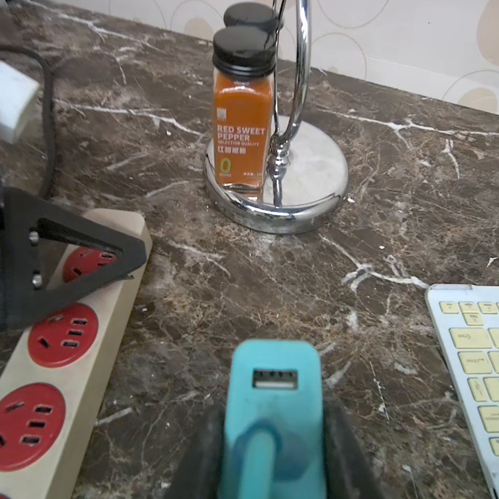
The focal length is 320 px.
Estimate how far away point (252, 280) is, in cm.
25.9
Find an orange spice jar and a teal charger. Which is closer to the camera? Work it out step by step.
Orange spice jar: at (243, 47), depth ≈ 20.7 cm
Teal charger: at (272, 480), depth ≈ 7.4 cm
Comparison: 7.4 < 20.7
Closer to the camera: teal charger
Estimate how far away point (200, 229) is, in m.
0.283
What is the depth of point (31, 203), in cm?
16.9
